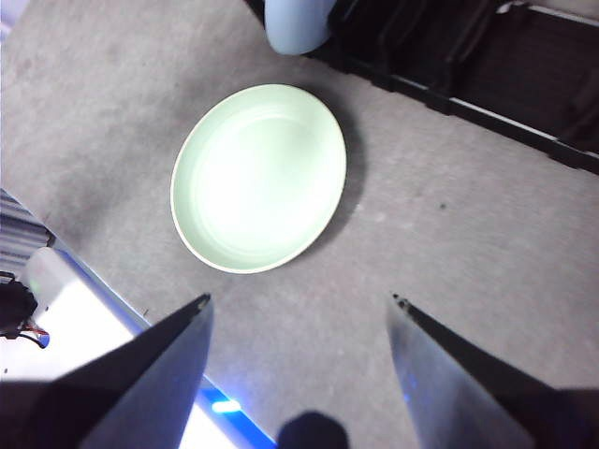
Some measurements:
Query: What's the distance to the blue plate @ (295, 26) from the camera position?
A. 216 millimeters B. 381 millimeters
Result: B.
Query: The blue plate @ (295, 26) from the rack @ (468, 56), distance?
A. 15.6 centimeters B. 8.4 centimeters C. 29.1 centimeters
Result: A.
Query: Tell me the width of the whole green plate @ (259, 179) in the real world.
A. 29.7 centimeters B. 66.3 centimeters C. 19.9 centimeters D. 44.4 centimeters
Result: C.
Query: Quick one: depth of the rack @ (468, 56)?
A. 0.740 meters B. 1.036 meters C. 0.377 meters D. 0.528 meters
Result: C.
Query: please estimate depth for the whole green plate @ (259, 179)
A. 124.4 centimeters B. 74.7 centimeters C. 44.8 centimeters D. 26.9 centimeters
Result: C.
